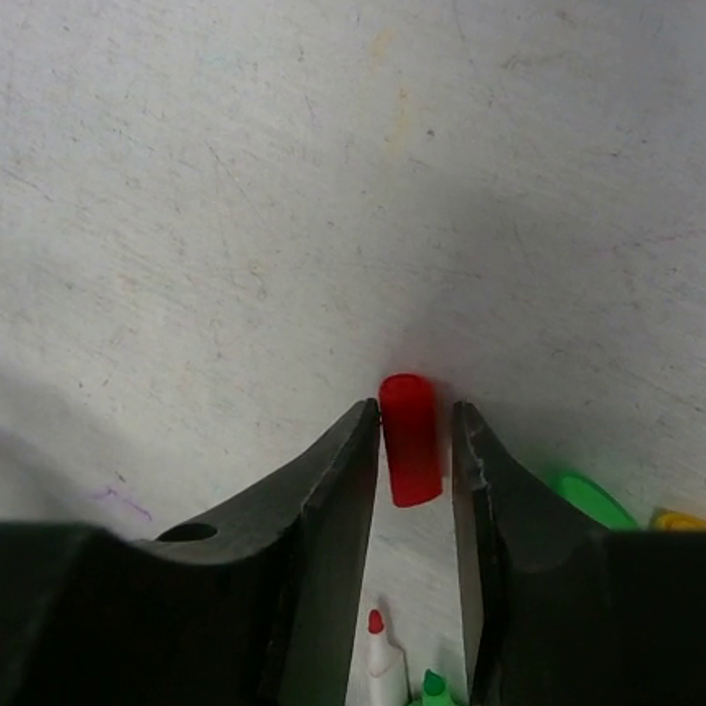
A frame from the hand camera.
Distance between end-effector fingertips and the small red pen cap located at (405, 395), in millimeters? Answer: 7
